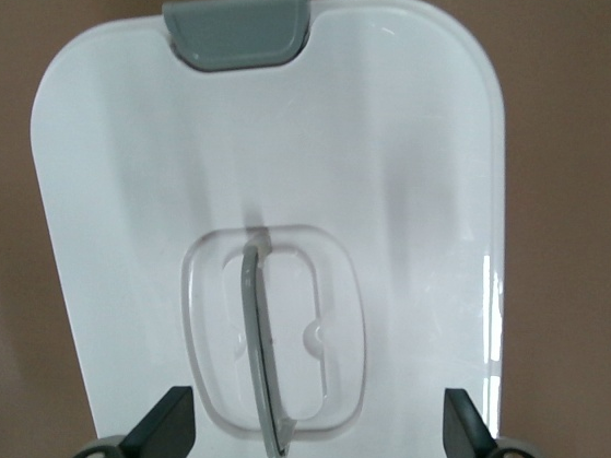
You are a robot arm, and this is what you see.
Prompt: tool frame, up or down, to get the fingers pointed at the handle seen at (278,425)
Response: down

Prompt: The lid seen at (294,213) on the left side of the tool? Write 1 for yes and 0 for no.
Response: 1

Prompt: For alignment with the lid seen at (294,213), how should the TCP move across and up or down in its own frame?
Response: 0.014 m left; 0.076 m up

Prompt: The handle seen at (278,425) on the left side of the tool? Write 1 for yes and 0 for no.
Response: 1

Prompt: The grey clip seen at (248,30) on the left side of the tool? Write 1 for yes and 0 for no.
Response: 1

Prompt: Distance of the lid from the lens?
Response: approx. 0.206 m

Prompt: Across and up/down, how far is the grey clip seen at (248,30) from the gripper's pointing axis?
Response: 0.032 m left; 0.156 m up

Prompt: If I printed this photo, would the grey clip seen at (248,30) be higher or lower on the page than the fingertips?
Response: higher

